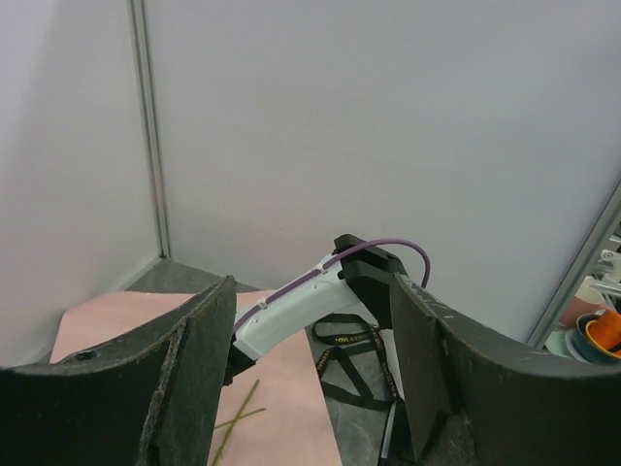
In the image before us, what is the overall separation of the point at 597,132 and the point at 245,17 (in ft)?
2.272

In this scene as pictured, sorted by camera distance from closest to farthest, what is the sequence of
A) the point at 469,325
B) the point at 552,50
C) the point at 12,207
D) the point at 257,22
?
the point at 469,325
the point at 552,50
the point at 12,207
the point at 257,22

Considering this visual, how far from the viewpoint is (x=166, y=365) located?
80 millimetres

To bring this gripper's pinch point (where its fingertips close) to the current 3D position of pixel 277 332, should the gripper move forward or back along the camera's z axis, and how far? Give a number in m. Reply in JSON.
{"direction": "forward", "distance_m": 0.356}

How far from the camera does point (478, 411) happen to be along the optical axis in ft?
0.222

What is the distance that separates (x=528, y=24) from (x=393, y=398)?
0.735 m

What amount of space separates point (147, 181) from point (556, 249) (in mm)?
987

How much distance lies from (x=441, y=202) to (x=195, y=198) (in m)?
0.627

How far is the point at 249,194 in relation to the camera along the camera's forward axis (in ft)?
3.137

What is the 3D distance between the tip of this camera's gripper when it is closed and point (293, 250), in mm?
850

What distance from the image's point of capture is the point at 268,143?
0.873m

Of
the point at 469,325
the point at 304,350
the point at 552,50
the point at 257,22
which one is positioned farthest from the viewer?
the point at 304,350

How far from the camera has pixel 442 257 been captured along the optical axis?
2.863 ft

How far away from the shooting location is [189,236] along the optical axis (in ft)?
3.573

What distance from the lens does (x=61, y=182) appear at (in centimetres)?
75.5

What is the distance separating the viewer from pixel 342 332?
0.933 m

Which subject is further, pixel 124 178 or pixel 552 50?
pixel 124 178

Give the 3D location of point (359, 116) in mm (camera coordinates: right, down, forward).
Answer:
(89, -244, 778)

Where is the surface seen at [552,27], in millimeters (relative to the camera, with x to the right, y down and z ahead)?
(386, -338, 613)

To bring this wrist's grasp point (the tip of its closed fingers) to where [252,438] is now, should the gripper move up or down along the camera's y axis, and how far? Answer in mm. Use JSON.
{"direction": "down", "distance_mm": 351}

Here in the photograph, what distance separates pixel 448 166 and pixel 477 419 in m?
0.763

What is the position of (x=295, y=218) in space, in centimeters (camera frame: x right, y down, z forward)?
(-5.1, -3.9, 94.9)

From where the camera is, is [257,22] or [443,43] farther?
[257,22]

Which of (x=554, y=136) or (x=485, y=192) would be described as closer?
(x=554, y=136)

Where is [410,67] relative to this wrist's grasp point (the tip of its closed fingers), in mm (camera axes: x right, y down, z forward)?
(179, -332, 557)

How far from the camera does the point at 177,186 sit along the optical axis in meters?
1.017

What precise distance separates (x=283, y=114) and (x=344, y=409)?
0.630m
